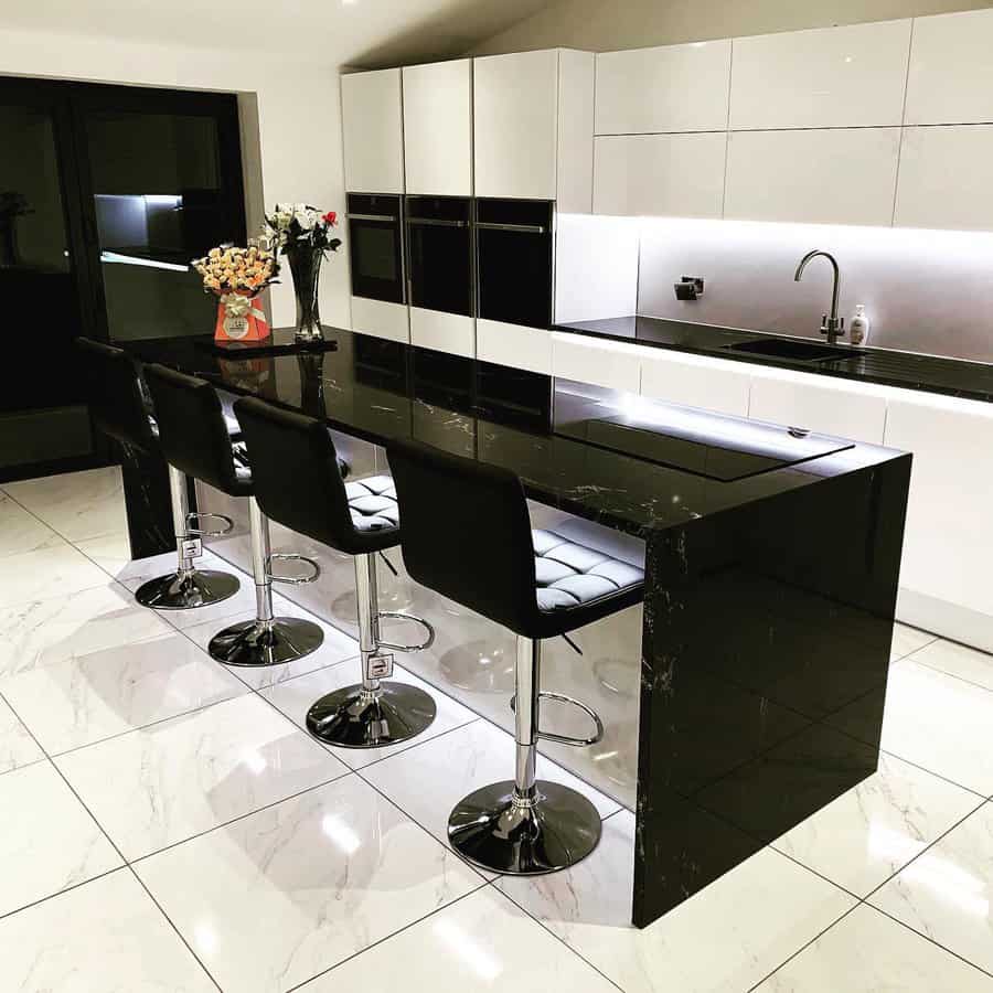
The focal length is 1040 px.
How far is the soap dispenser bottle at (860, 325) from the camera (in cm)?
474.6
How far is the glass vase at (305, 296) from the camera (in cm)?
413.3
